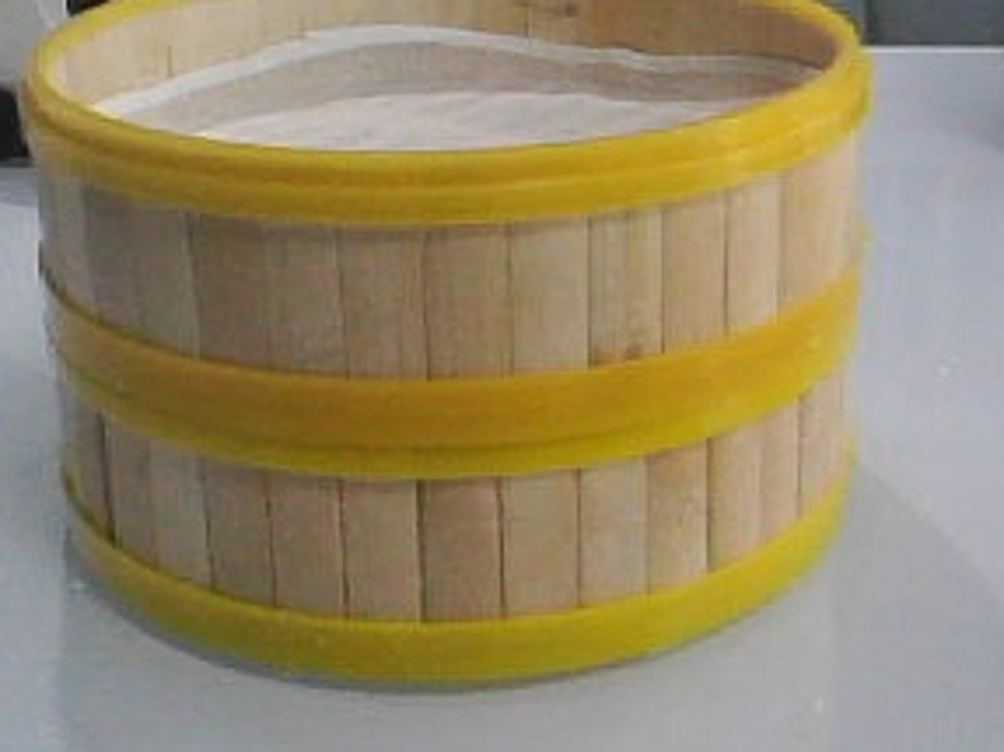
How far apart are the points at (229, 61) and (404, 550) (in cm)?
20.7
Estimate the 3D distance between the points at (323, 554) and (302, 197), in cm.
8.4
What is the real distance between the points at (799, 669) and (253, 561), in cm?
13.2
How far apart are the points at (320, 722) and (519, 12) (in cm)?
25.8
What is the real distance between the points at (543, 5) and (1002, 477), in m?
0.207
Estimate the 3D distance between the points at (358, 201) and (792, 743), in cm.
15.4
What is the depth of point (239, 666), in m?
0.410
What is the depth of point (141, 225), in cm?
37.8
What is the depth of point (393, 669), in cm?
39.8
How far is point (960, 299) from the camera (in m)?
0.625
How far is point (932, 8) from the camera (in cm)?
107.9
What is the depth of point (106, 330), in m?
0.400
